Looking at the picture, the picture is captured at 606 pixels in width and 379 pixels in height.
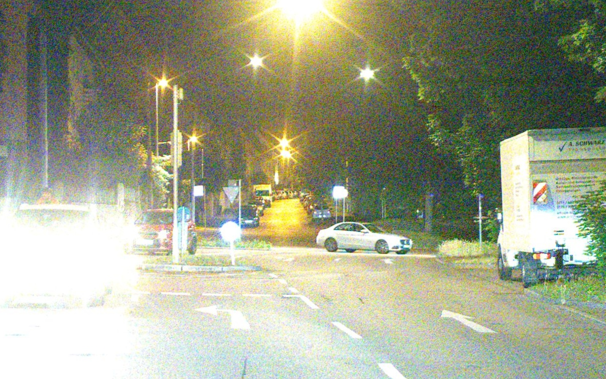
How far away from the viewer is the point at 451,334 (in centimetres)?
2094

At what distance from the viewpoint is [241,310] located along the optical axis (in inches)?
981

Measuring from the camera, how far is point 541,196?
31.6 m

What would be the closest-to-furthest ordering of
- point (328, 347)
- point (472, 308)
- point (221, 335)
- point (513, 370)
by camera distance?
1. point (513, 370)
2. point (328, 347)
3. point (221, 335)
4. point (472, 308)

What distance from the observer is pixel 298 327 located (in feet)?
70.6

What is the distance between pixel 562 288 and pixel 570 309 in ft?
8.97

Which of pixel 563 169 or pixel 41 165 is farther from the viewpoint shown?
pixel 41 165

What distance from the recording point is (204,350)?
17913 mm

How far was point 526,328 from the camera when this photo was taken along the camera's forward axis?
22.2 m

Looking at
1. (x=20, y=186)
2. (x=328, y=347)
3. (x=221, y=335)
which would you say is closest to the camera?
(x=328, y=347)

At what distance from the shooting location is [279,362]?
16838 millimetres

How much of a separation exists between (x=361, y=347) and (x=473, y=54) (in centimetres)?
2543

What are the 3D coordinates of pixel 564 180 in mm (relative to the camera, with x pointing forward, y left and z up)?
(31514, -4898, 171)

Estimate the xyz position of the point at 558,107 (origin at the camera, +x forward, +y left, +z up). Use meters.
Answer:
(42.59, -6.43, 2.06)

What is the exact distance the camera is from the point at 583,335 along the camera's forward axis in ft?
69.5

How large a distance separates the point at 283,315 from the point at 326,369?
25.2ft

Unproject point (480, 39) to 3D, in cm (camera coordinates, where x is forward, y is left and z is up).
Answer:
(4320, -454, 381)

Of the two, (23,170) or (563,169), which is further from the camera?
(23,170)

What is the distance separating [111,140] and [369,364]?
197 ft

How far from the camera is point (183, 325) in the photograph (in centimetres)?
2168

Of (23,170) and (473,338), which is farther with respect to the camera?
(23,170)

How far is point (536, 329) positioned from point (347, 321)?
2.58m

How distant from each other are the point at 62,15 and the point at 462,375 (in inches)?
2172
